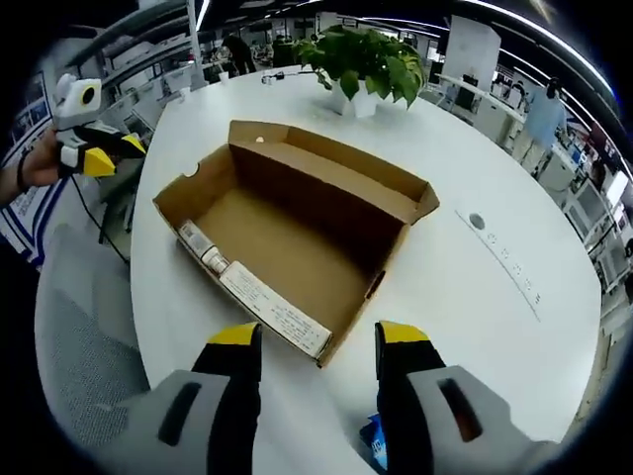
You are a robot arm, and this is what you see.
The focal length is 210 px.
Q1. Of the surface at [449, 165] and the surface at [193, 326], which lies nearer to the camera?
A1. surface at [193, 326]

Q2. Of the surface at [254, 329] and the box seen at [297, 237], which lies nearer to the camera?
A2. surface at [254, 329]

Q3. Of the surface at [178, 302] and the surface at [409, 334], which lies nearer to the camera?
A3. surface at [409, 334]

